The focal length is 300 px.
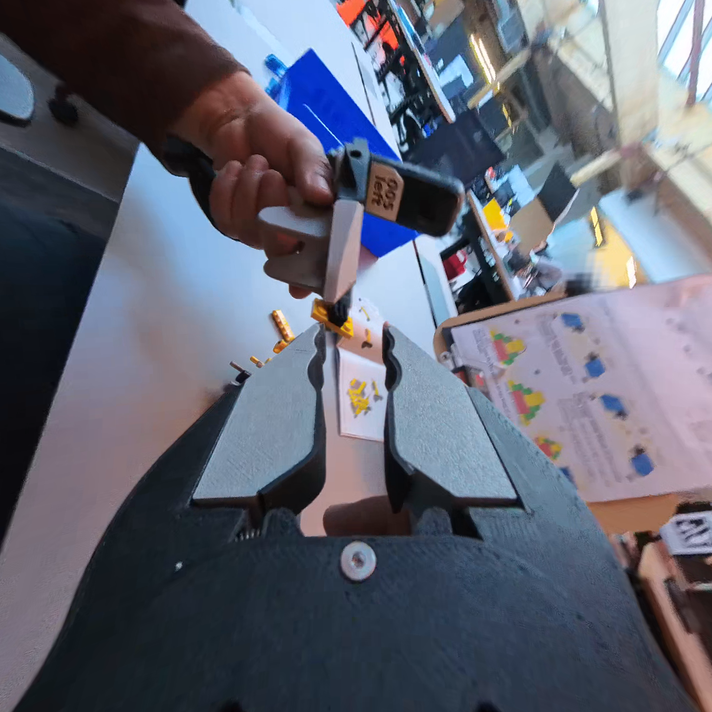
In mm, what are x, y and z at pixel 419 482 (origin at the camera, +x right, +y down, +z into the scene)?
(14, 29, 68)

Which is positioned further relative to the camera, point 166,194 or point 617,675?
point 166,194

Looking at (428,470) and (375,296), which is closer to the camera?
(428,470)

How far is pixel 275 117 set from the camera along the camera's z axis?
0.21m

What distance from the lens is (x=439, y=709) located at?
3.6cm

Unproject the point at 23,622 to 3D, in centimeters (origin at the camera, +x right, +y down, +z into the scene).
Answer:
(-16.3, 13.0, 14.6)

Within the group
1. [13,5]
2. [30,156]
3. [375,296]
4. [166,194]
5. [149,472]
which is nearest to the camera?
[149,472]

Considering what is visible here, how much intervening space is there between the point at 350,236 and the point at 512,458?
0.13 m

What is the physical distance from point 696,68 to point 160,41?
7439mm

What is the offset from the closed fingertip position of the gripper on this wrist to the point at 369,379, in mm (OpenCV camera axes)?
(20, 47, 274)

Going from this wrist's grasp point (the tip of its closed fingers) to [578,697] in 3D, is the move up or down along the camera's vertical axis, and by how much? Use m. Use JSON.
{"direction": "down", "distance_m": 0.057}

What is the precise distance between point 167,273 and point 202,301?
0.117ft

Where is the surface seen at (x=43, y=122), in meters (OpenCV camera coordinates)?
(-0.977, -0.729, 0.933)

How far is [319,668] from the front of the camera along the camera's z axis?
3.9 centimetres

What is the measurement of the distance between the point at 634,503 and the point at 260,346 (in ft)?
1.62

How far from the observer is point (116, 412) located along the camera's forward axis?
0.671 feet

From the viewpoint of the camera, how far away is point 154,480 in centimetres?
6.6

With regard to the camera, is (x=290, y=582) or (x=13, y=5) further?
(x=13, y=5)

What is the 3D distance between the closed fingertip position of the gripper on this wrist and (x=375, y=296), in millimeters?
402

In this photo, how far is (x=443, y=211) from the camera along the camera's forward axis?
0.825 feet

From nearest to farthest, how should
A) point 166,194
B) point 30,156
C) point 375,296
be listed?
point 166,194, point 375,296, point 30,156

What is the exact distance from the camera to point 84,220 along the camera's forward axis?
0.92m

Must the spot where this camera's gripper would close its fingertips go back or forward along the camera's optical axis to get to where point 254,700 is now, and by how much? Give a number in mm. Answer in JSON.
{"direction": "back", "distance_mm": 116}

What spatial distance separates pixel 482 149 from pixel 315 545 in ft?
6.23

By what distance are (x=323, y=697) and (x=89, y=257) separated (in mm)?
496

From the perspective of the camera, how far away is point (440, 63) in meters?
4.60

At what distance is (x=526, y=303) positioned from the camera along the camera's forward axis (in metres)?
0.49
